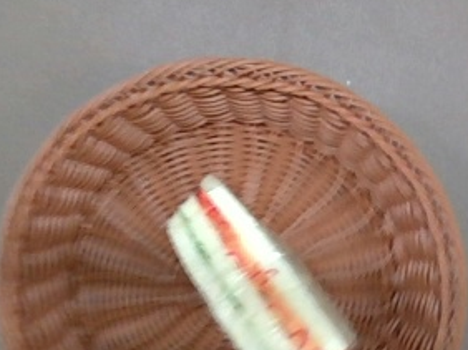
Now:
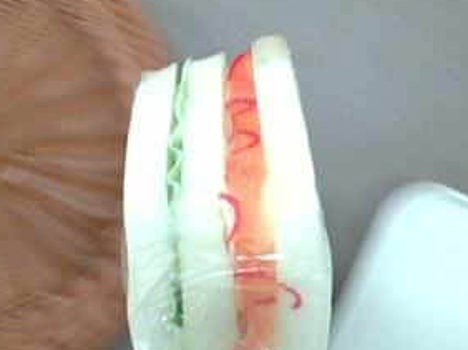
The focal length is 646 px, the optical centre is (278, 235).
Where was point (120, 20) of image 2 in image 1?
[383, 146]
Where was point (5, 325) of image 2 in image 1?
out of view
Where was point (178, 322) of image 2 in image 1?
out of view
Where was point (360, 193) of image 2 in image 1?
out of view
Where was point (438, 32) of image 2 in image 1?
out of view
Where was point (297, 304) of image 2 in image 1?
out of view
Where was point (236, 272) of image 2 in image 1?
out of view
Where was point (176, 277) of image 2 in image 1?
out of view
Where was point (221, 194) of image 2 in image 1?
out of view
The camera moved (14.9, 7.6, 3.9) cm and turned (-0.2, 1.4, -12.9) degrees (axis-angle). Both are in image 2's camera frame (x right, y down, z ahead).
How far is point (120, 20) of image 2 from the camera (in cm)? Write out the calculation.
Match in image 1: (383, 146)
Lens distortion: small
Without the rotation = (383, 146) rotated by (0.2, -1.4, 12.9) degrees = (384, 168)
Disparity in x = 384 - 120 = 264 px
Pixels from centre = 384 - 278 = 106 px
Depth = (focal length · move right - pixels from centre · move ahead) / disparity = (646 · 14.9 - 106 · 3.9) / 264 = (9625.4 - 413.4) / 264 = 9212 / 264 = 34.9 cm
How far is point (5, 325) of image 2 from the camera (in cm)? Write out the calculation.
Match in image 1: out of view, so can't triangulate
Depth by eye ≈ 40.5 cm
